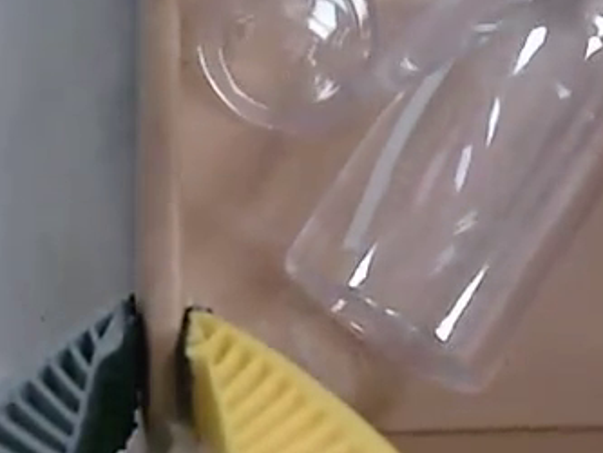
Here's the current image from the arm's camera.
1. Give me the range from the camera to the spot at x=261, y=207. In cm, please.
roughly 16.0 cm
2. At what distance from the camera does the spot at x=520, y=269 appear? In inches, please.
roughly 6.7 in
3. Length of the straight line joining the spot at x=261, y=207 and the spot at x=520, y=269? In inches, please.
roughly 2.1 in
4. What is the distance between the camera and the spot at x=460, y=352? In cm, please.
roughly 16.7 cm
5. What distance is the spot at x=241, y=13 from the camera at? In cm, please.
roughly 16.1 cm
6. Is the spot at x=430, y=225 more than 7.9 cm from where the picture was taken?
yes
